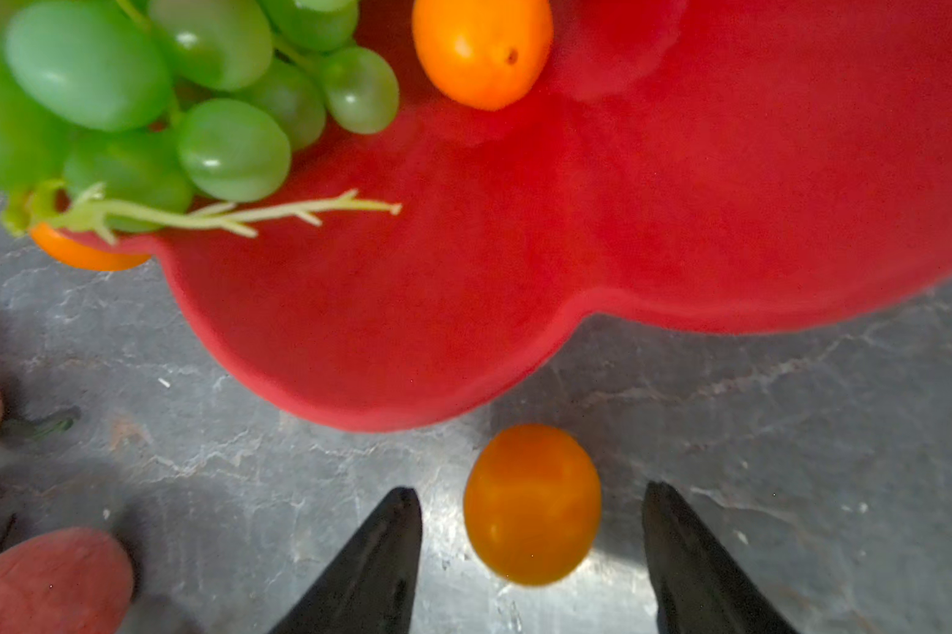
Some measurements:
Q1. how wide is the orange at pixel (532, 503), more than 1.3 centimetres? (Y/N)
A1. Y

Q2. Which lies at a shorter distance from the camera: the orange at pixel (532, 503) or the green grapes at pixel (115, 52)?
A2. The green grapes

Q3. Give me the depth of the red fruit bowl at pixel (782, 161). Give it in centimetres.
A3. 6.9 centimetres

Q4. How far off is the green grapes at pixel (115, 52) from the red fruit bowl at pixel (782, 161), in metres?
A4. 0.108 metres

